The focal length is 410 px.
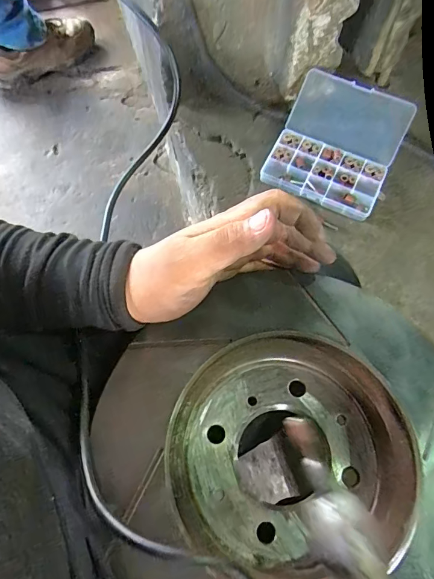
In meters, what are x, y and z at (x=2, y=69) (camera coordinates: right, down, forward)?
(-0.506, -0.521, 0.960)

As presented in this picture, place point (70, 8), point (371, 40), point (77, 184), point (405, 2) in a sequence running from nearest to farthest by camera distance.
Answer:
point (405, 2)
point (371, 40)
point (77, 184)
point (70, 8)

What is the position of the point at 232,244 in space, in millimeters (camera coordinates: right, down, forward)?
(8, -23, 212)

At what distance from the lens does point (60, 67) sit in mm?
1005

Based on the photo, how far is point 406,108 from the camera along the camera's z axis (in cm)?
60.5

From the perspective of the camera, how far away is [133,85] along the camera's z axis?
992 mm

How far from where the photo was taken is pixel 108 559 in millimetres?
227

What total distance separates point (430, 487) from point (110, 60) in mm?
1116

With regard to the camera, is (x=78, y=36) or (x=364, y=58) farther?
(x=78, y=36)

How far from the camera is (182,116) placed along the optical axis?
0.663 m

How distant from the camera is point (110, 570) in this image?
0.225m

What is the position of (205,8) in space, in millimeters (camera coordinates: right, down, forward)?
(-16, -383, 555)

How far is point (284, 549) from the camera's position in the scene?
10.58 inches

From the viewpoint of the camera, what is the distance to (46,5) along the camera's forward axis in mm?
1134

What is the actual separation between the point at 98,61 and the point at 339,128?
0.697 metres

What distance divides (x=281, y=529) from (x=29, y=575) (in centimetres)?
17.8

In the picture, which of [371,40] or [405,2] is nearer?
[405,2]

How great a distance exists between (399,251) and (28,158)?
0.815m

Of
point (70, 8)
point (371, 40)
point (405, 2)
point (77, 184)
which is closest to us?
point (405, 2)

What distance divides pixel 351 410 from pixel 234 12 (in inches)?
21.88

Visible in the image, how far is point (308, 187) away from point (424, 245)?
0.183 m

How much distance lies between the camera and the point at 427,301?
1.800ft

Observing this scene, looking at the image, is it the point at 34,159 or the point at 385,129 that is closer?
the point at 385,129
